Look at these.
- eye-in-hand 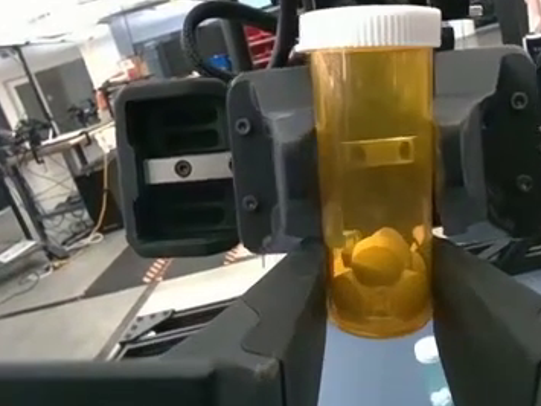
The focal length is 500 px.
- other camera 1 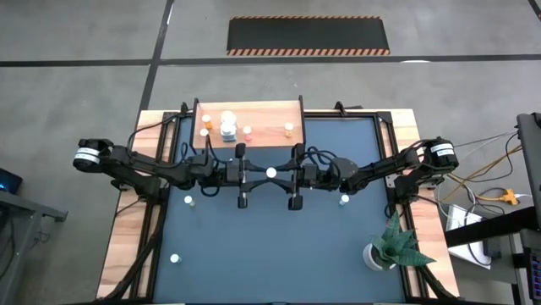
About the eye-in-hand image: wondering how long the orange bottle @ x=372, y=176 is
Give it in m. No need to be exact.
Around 0.06 meters
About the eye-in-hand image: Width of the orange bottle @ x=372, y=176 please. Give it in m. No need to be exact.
Around 0.02 meters
